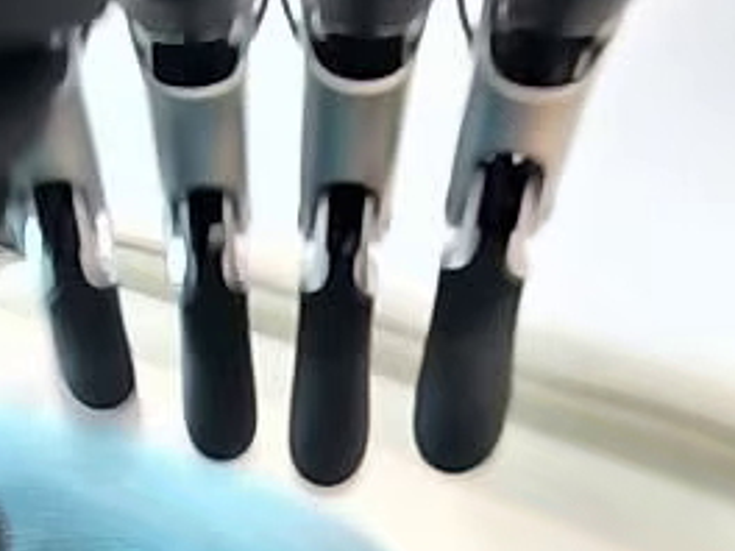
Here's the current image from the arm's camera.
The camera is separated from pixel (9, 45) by 6.1 centimetres.
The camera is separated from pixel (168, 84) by 13.8 centimetres.
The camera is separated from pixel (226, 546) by 19.2 centimetres.
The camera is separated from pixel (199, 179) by 15.2 centimetres.
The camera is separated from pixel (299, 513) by 22.3 centimetres.
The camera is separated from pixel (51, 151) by 15.9 centimetres.
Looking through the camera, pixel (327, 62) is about 14.3 centimetres away.
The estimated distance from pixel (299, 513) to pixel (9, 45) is 18.0 centimetres.
